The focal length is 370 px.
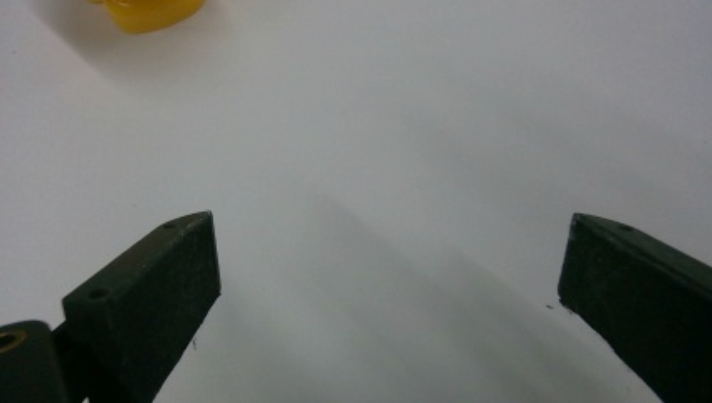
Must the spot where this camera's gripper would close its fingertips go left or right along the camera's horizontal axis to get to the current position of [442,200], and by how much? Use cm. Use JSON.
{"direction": "right", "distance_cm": 2.5}

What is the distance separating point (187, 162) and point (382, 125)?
0.281 feet

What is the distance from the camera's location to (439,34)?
179 millimetres

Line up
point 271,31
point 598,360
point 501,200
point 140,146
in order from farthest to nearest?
point 271,31 > point 140,146 > point 501,200 > point 598,360

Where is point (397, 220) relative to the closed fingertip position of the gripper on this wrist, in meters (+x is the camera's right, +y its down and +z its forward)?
(0.007, 0.001, 0.026)

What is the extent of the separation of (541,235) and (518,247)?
0.033 ft

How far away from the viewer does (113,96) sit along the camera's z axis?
17.6cm

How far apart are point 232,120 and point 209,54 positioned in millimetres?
46

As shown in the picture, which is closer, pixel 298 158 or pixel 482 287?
pixel 482 287

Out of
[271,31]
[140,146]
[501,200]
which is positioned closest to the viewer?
[501,200]

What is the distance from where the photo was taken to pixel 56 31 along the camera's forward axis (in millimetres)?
200

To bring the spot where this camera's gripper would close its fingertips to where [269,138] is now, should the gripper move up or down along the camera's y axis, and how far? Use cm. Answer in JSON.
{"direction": "up", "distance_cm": 3.4}

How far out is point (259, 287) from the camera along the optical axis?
13.1 centimetres

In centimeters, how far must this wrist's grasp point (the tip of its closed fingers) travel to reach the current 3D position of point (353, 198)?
3.4

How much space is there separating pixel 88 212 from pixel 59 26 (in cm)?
12.6

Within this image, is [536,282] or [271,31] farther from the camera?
[271,31]

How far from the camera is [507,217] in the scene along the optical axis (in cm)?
13.6

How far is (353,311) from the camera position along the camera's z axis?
0.412ft

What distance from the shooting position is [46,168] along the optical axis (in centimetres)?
16.0

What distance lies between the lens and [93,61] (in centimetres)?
18.8

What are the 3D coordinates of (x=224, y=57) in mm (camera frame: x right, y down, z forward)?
(-66, -72, 182)

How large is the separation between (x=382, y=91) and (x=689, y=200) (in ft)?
0.414

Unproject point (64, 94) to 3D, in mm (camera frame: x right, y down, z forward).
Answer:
(-144, -52, 179)

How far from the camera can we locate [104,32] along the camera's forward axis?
0.645 feet

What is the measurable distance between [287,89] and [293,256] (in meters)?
0.081

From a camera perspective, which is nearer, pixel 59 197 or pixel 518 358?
pixel 518 358

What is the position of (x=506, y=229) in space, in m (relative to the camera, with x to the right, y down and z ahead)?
(0.056, 0.010, 0.134)
